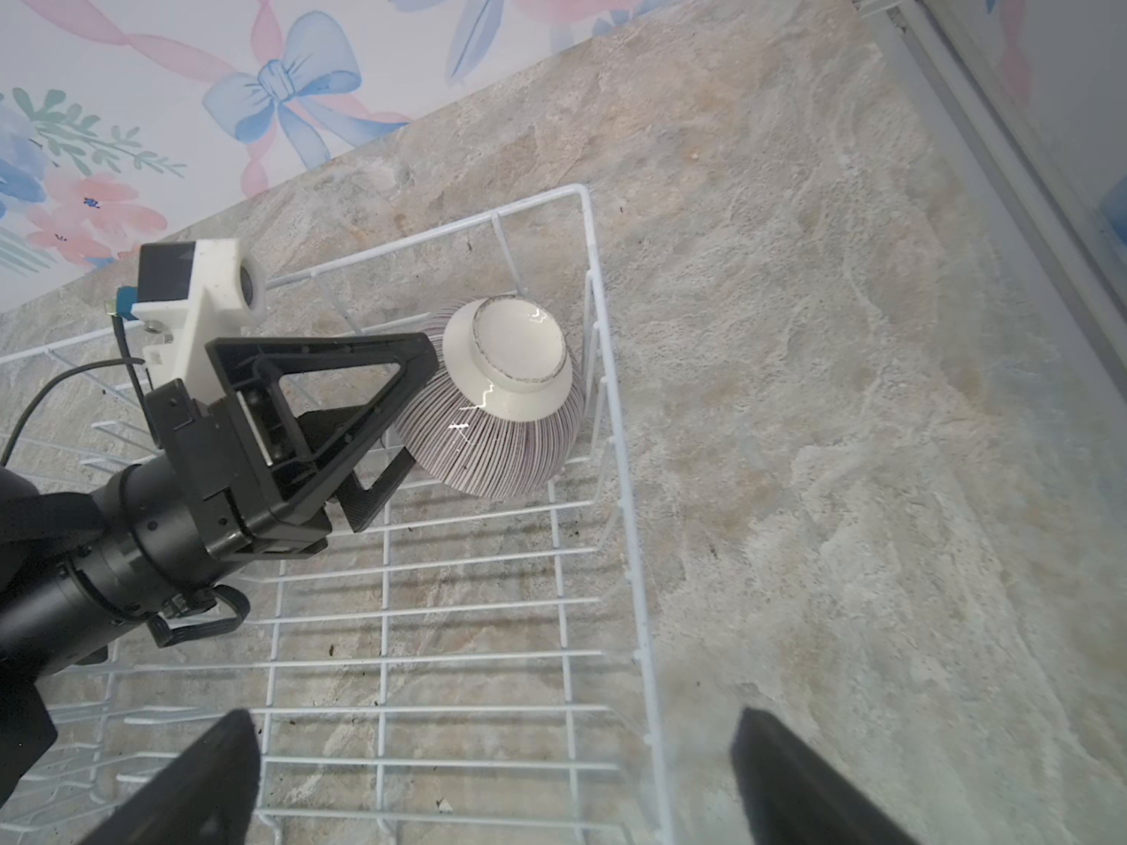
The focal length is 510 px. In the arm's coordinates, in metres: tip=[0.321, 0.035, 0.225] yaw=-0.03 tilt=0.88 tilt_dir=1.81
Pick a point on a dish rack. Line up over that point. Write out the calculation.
Dish rack: pixel (438, 667)
Where the gripper would land: (610, 685)
Error right in the image ≈ -0.106 m
Error up in the image ≈ 0.010 m
Image right, in the arm's axes = (cos(yaw), sin(yaw)) = (cos(-0.03), sin(-0.03)) = (1.000, -0.030)
Image up, in the arm's axes = (-sin(yaw), cos(yaw)) = (0.030, 1.000)
Move = error right × image right + error up × image up = -0.106 × (1.000, -0.030) + 0.010 × (0.030, 1.000) = (-0.106, 0.013) m
Target = tip + move = (0.321, 0.035) + (-0.106, 0.013) = (0.215, 0.048) m
Distance to move = √((-0.106)² + 0.013²) = 0.107 m
Lined up before the move (within 0.02 m)? 0.107 ≥ 0.02, so no
